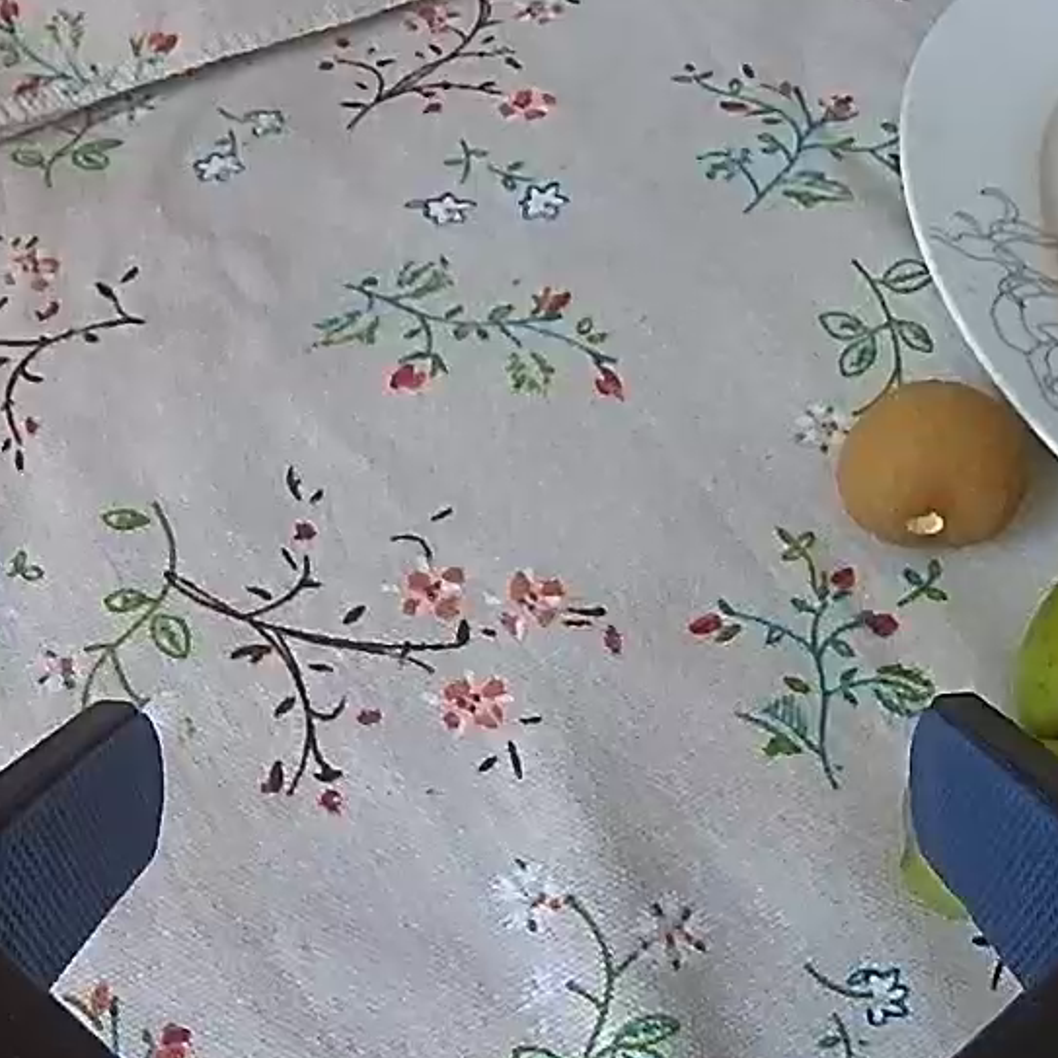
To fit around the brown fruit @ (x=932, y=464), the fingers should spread 3.1 cm.
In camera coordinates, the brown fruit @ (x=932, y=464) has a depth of 22.2 cm.
